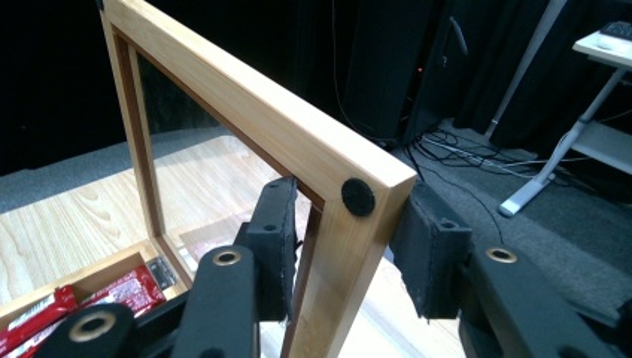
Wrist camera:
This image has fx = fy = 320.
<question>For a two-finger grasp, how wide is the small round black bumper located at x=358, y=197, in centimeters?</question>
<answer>roughly 1.0 cm</answer>
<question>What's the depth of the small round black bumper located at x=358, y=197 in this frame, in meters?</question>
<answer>roughly 0.082 m</answer>
